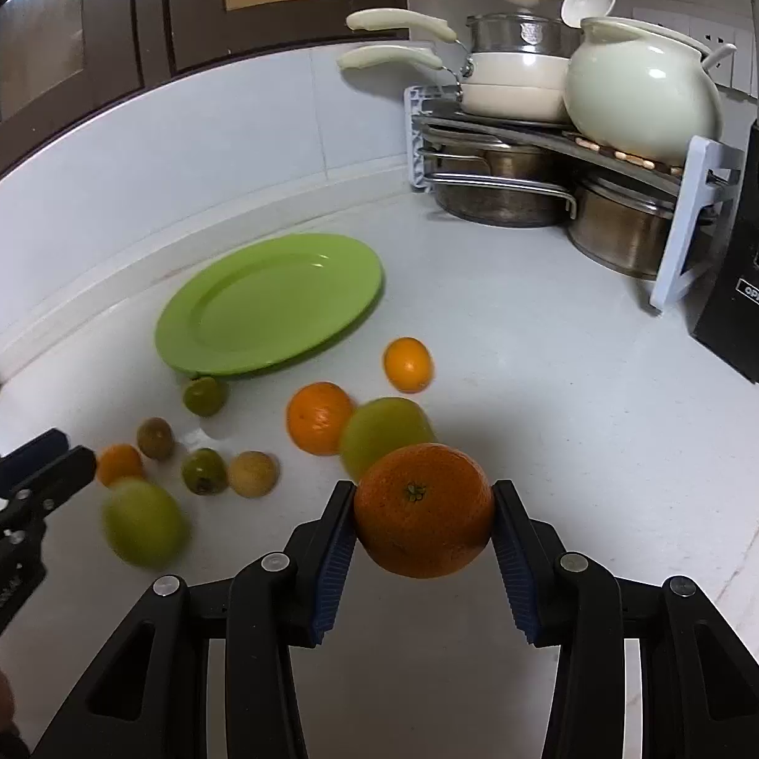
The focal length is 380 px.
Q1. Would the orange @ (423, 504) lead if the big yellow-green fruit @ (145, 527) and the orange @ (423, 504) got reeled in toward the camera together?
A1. yes

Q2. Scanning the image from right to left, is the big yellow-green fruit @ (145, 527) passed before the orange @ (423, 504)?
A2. no

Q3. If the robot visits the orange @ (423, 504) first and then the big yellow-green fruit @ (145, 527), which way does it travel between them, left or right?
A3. left

